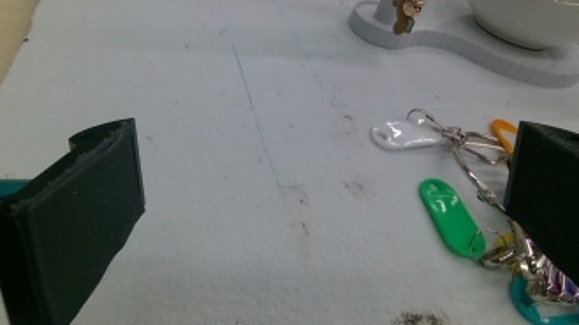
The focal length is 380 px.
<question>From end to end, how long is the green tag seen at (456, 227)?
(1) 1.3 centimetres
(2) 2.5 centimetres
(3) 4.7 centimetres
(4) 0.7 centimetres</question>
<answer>(3)</answer>
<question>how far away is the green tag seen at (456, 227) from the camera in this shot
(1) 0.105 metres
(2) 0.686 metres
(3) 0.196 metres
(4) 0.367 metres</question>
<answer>(3)</answer>
